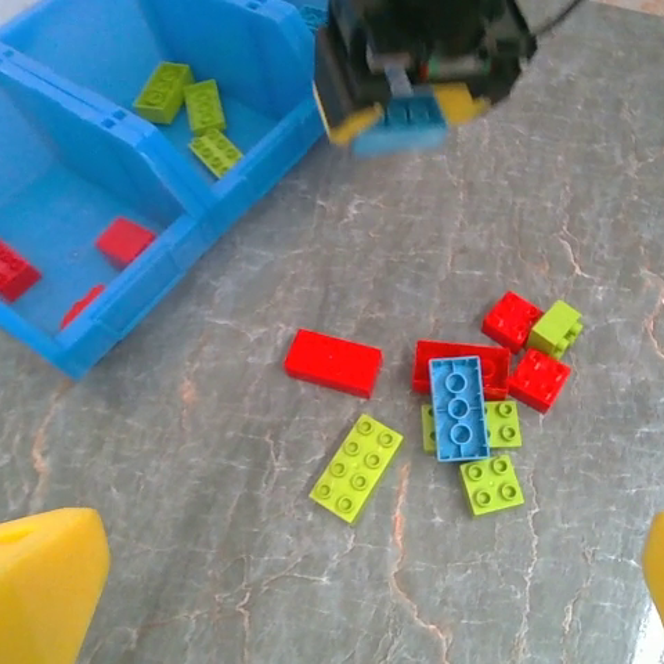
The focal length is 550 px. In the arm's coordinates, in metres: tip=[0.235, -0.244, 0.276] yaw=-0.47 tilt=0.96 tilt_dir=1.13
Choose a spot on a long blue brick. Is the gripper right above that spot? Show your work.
Long blue brick: at (458, 393)
Going straight down, the gripper lands at: (401, 607)
Gap right in the picture ≈ 0.041 m
Gap up in the picture ≈ 0.121 m
Picture right, in the arm's axes = (cos(yaw), sin(yaw)) = (cos(-0.47), sin(-0.47)) = (0.892, -0.453)
Picture up, in the arm's axes = (-sin(yaw), cos(yaw)) = (0.453, 0.892)
Move = gap right × picture right + gap up × picture up = 0.041 × (0.892, -0.453) + 0.121 × (0.453, 0.892) = (0.091, 0.089) m
Target = tip + move = (0.235, -0.244) + (0.091, 0.089) = (0.326, -0.155) m
Length of the move = √(0.091² + 0.089²) = 0.127 m
Lined up (within 0.02 m)? 0.127 ≥ 0.02, so no
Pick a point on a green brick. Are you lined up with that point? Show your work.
Green brick: at (491, 484)
Going straight down, the gripper lands at: (401, 607)
Gap right in the picture ≈ 0.057 m
Gap up in the picture ≈ 0.066 m
Picture right, in the arm's axes = (cos(yaw), sin(yaw)) = (cos(-0.47), sin(-0.47)) = (0.892, -0.453)
Picture up, in the arm's axes = (-sin(yaw), cos(yaw)) = (0.453, 0.892)
Move = gap right × picture right + gap up × picture up = 0.057 × (0.892, -0.453) + 0.066 × (0.453, 0.892) = (0.081, 0.033) m
Target = tip + move = (0.235, -0.244) + (0.081, 0.033) = (0.316, -0.211) m
Length of the move = √(0.081² + 0.033²) = 0.087 m
Lined up (within 0.02 m)? 0.087 ≥ 0.02, so no
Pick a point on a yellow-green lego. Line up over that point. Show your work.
Yellow-green lego: at (353, 473)
Going straight down, the gripper lands at: (401, 607)
Gap right in the picture ≈ -0.028 m
Gap up in the picture ≈ 0.075 m
Picture right, in the arm's axes = (cos(yaw), sin(yaw)) = (cos(-0.47), sin(-0.47)) = (0.892, -0.453)
Picture up, in the arm's axes = (-sin(yaw), cos(yaw)) = (0.453, 0.892)
Move = gap right × picture right + gap up × picture up = -0.028 × (0.892, -0.453) + 0.075 × (0.453, 0.892) = (0.009, 0.080) m
Target = tip + move = (0.235, -0.244) + (0.009, 0.080) = (0.244, -0.164) m
Length of the move = √(0.009² + 0.080²) = 0.081 m
Lined up before moving (within 0.02 m)? 0.081 ≥ 0.02, so no
